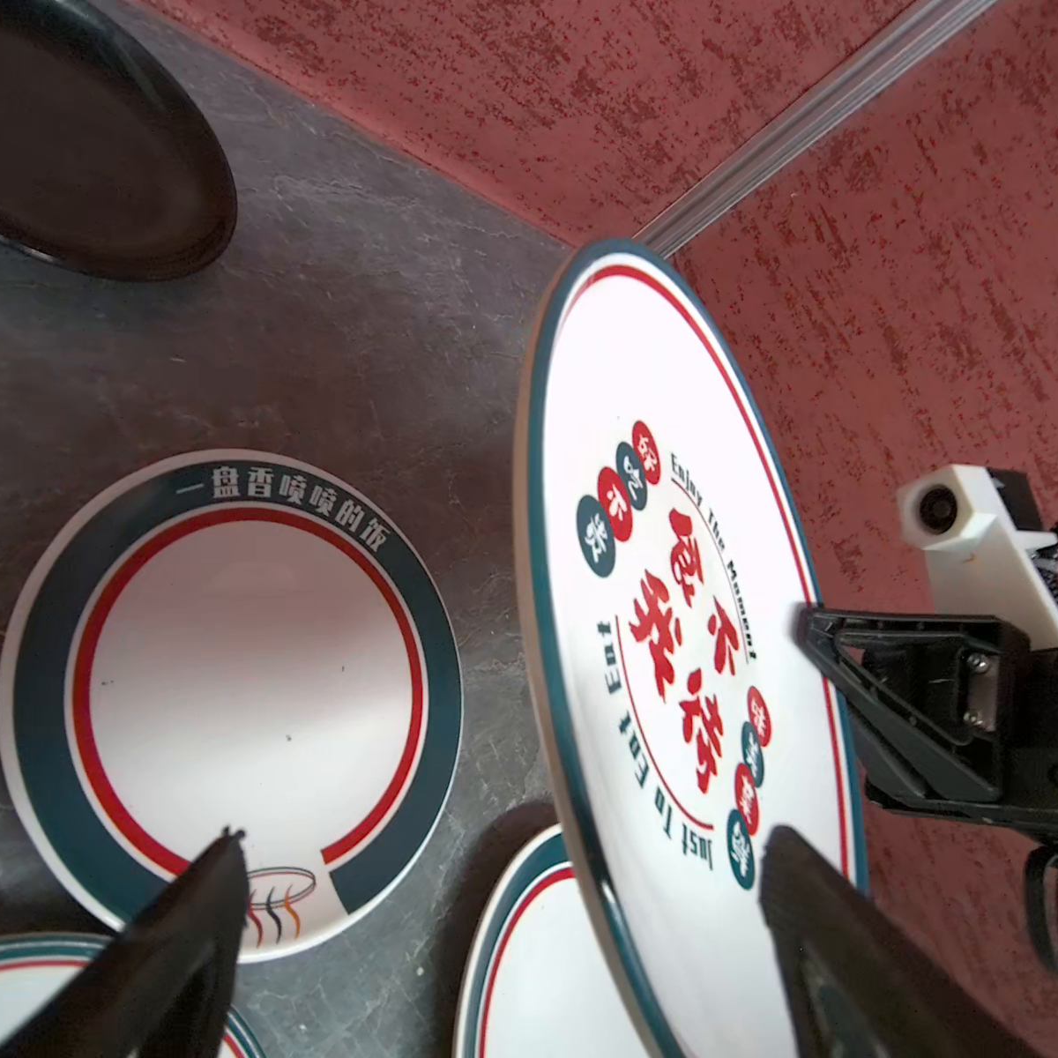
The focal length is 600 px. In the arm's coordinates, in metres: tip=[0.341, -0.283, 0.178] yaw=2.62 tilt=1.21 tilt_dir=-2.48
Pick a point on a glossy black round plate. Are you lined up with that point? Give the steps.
Glossy black round plate: at (14, 104)
Where the gripper would land if it went straight down: (500, 869)
Offset right in the picture ≈ -0.135 m
Offset up in the picture ≈ 0.271 m
Picture right, in the arm's axes = (cos(yaw), sin(yaw)) = (cos(2.62), sin(2.62)) = (-0.867, 0.498)
Picture up, in the arm's axes = (-sin(yaw), cos(yaw)) = (-0.498, -0.867)
Move = offset right × picture right + offset up × picture up = -0.135 × (-0.867, 0.498) + 0.271 × (-0.498, -0.867) = (-0.018, -0.302) m
Goal = tip + move = (0.341, -0.283) + (-0.018, -0.302) = (0.323, -0.585) m
Distance to move = √((-0.018)² + (-0.302)²) = 0.303 m
Lined up (within 0.02 m)? 0.303 ≥ 0.02, so no
